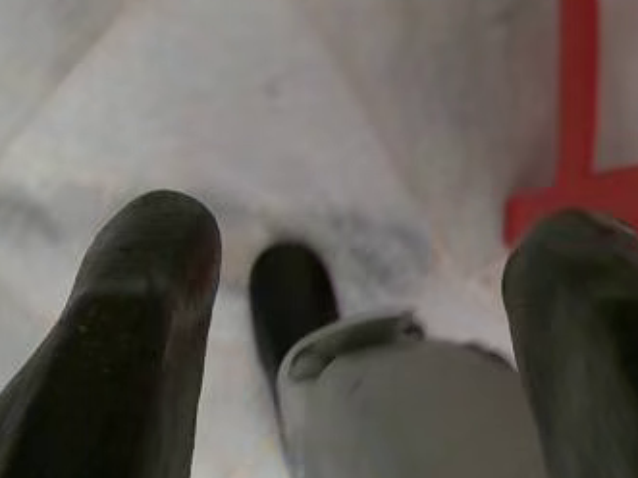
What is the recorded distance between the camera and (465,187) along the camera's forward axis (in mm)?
647

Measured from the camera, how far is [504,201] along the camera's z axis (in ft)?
2.130

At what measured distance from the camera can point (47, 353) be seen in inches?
2.77

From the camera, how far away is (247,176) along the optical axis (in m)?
0.639

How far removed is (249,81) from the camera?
2.073 feet

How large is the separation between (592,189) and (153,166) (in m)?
0.339

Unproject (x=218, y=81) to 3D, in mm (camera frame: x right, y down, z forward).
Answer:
(-82, -128, 631)

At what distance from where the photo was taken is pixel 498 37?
63.7cm

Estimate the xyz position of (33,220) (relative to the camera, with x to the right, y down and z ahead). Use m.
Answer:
(-0.234, -0.016, 0.636)

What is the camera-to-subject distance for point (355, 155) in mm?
641

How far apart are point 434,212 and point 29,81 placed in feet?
1.135

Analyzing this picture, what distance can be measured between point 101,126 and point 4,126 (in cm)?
7.8

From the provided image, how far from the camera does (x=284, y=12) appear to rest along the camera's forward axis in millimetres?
628

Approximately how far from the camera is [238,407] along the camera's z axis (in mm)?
656

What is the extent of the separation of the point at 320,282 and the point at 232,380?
4.38 inches

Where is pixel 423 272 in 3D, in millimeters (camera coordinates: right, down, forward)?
(85, 27, 652)

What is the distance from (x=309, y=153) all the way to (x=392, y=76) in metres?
0.092

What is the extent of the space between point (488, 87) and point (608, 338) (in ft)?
1.927
